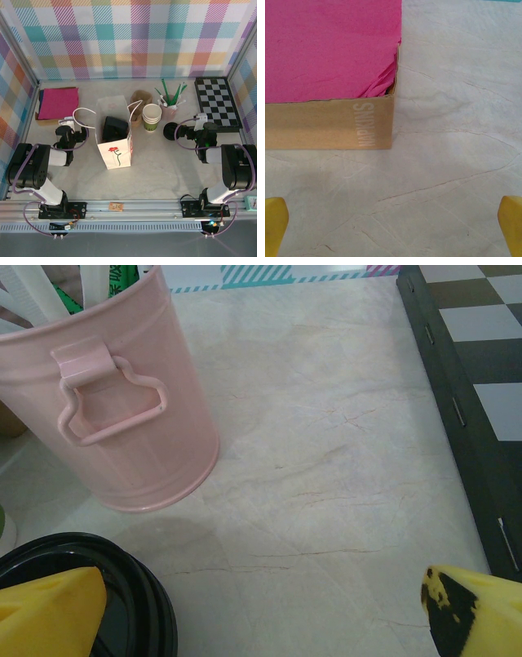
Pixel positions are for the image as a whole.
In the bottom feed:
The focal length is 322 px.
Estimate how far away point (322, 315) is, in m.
0.309
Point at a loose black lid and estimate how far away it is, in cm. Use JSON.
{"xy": [134, 617], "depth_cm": 11.2}
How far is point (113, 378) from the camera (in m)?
0.126
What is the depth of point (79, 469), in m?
0.166
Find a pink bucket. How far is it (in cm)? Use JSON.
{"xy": [122, 403], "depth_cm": 13.6}
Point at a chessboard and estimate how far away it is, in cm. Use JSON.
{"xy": [474, 363], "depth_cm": 17.6}
